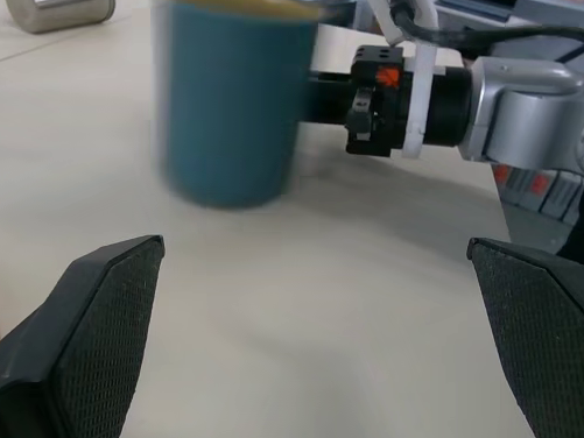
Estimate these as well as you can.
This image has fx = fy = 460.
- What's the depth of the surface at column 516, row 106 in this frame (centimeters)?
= 25.1
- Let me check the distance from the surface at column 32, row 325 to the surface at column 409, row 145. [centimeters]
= 23.6
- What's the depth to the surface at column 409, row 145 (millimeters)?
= 266
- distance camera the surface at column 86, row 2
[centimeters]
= 44.0
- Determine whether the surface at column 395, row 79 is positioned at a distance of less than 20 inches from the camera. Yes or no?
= Yes.
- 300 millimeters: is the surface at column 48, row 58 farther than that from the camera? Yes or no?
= Yes.
